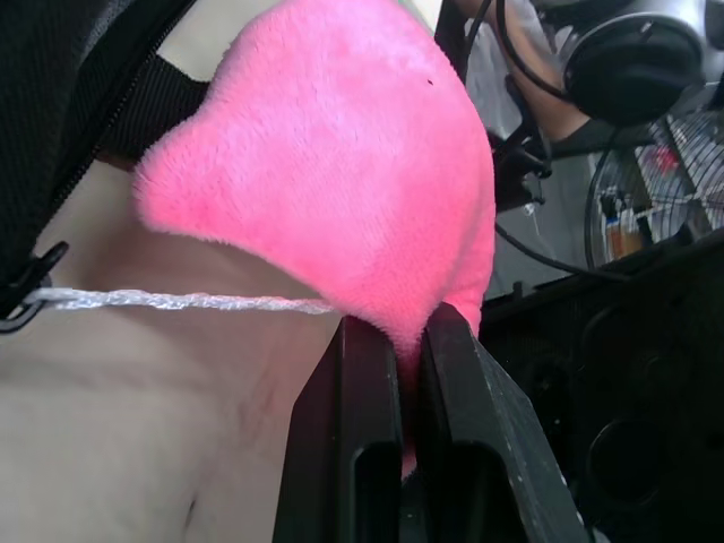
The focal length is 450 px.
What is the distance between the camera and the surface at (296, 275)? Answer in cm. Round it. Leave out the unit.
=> 7
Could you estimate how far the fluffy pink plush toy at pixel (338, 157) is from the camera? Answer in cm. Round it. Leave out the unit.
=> 8
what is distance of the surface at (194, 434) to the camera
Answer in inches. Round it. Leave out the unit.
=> 4
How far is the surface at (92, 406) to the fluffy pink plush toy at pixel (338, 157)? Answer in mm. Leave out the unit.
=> 65
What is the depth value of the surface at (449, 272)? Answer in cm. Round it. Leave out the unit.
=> 8
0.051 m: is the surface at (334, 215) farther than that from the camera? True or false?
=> true
